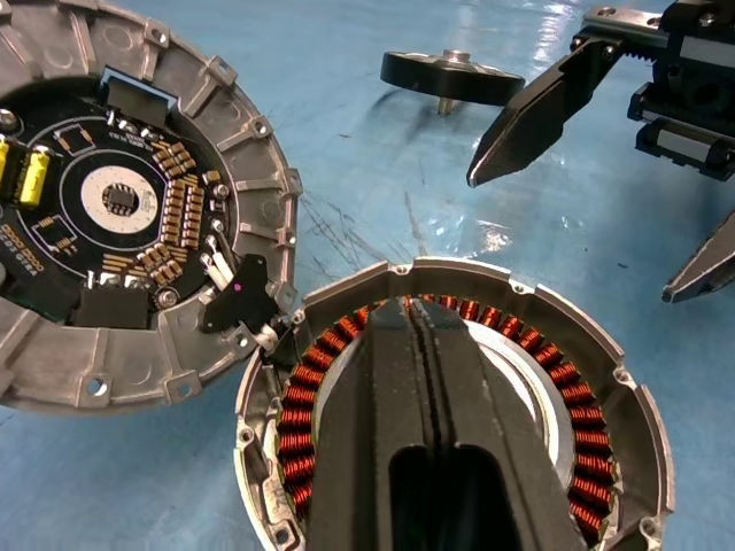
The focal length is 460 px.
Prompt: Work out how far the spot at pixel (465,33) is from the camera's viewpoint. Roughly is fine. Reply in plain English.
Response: In camera coordinates, the spot at pixel (465,33) has a depth of 15 inches.

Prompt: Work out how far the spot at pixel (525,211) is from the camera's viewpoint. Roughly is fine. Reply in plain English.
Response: In camera coordinates, the spot at pixel (525,211) has a depth of 8 inches.

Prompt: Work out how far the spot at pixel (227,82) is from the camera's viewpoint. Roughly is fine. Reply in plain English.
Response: In camera coordinates, the spot at pixel (227,82) has a depth of 5 inches.

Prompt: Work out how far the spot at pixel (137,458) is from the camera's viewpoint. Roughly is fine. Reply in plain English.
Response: In camera coordinates, the spot at pixel (137,458) has a depth of 5 inches.

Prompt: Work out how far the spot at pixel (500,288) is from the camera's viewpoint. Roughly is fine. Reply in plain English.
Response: In camera coordinates, the spot at pixel (500,288) has a depth of 5 inches.

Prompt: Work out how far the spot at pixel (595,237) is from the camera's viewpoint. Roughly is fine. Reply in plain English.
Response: In camera coordinates, the spot at pixel (595,237) has a depth of 8 inches.

